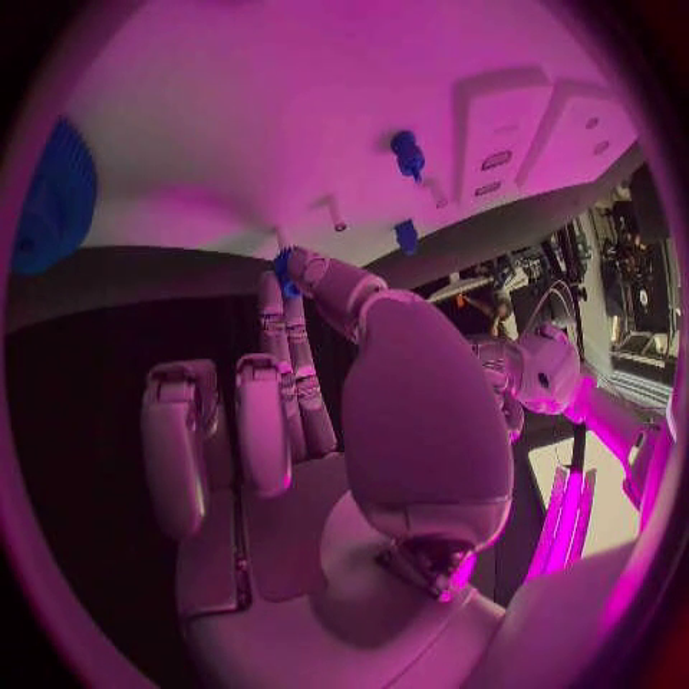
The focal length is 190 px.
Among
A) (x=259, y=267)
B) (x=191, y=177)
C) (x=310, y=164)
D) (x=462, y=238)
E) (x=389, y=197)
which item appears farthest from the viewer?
(x=462, y=238)

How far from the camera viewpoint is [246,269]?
6.54 inches

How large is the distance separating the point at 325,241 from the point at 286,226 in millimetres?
48

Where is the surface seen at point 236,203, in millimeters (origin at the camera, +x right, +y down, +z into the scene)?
(-56, -62, 87)

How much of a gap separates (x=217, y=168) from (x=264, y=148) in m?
0.02

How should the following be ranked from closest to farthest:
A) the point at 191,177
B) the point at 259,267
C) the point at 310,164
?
the point at 191,177, the point at 310,164, the point at 259,267

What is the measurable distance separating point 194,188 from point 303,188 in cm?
5.9

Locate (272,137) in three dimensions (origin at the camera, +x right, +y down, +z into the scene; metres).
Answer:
(-0.028, -0.070, 0.060)

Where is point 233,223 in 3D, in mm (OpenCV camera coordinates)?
(-65, -60, 99)

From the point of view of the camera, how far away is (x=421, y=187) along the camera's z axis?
0.12 metres

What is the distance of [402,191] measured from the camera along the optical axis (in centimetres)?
12.1

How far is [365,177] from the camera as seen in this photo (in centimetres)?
10.1

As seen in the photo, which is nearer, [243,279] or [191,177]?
[191,177]

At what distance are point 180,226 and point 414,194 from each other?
160mm

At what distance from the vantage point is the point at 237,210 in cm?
9.2

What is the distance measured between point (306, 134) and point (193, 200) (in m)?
0.06

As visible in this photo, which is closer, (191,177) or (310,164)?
(191,177)

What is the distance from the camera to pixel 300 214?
0.385 ft

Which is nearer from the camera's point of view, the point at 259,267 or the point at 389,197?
the point at 389,197

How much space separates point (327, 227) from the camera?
0.471 feet

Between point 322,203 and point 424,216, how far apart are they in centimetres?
10.9

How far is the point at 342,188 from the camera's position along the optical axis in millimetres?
106

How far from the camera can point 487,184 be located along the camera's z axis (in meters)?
0.11
